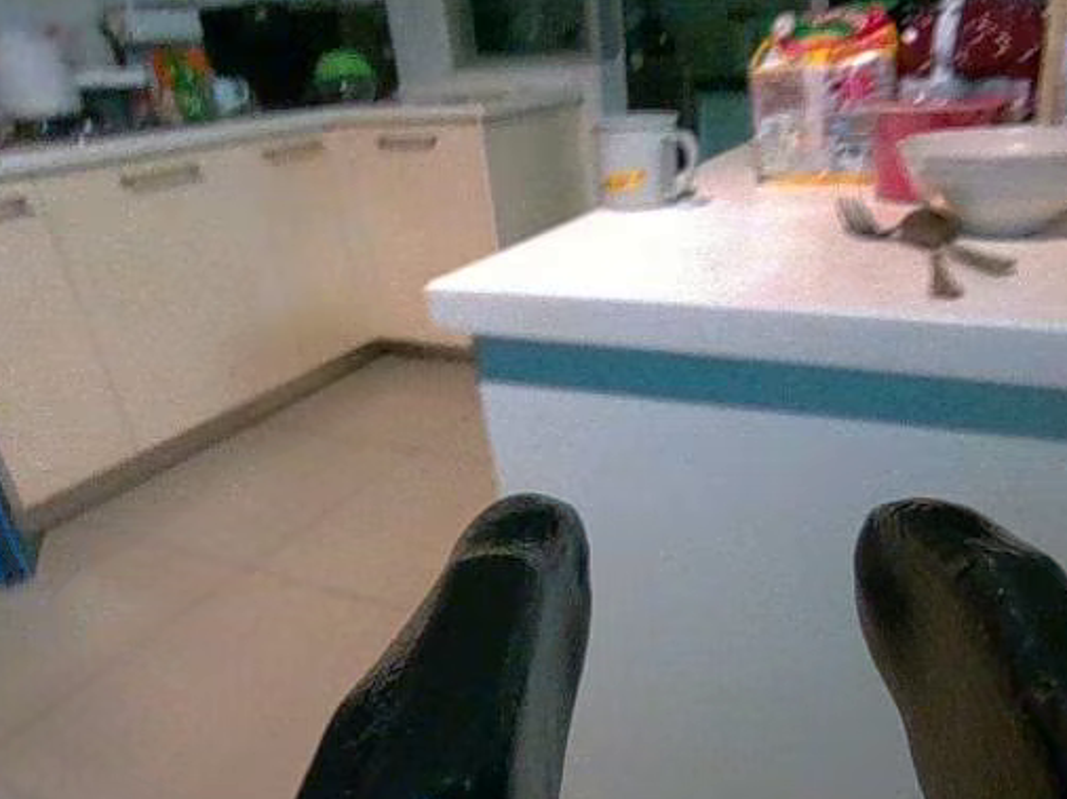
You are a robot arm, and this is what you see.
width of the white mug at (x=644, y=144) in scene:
9.3 cm
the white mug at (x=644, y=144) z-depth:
76.7 cm
